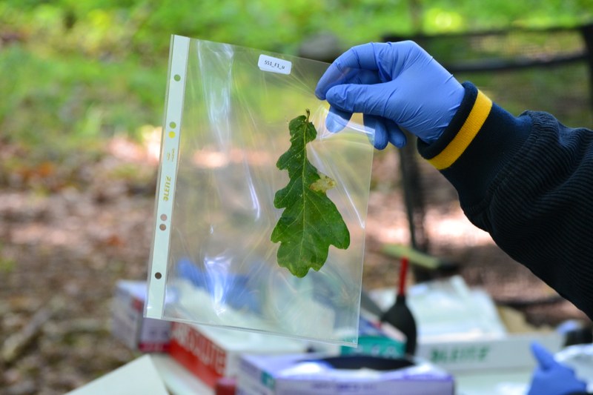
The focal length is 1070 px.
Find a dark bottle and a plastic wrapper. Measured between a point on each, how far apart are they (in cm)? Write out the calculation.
Dark bottle: pixel (402, 313), depth ≈ 162.3 cm
Plastic wrapper: pixel (243, 191), depth ≈ 110.9 cm
Offset across the image ≈ 28.1 cm
Depth offset = 162.3 − 110.9 = 51.4 cm
Straight-line distance = √(offset across the image² + depth offset²) = √(28.1² + 51.4²) = 58.6 cm
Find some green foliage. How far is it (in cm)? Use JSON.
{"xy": [306, 208], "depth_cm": 107.4}
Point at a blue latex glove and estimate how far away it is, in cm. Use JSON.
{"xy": [391, 92], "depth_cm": 110.8}
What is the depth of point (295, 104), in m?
1.123
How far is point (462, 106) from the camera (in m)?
1.077
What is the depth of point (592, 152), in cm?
104.7
